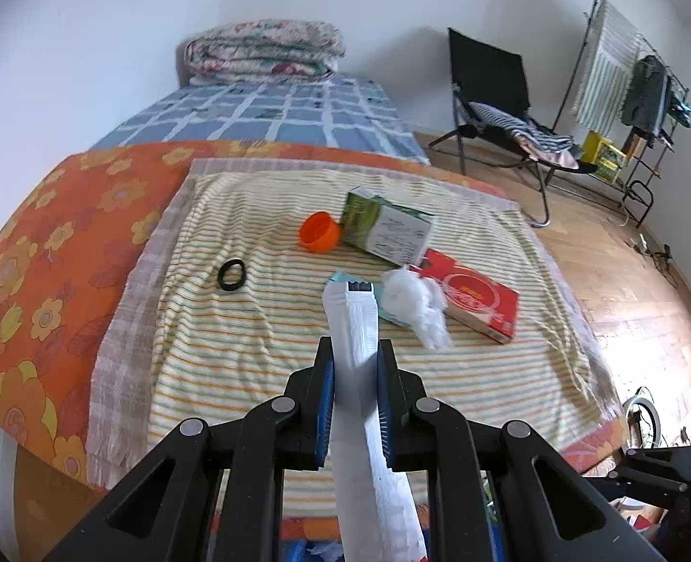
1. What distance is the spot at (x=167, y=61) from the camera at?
Approximately 32.7 in.
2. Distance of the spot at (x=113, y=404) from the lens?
It's 7.5 in away.
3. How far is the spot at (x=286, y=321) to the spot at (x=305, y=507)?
About 6.7 in.
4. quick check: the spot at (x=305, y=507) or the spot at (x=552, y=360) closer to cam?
Closer: the spot at (x=305, y=507)
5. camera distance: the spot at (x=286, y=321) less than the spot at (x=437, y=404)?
No.
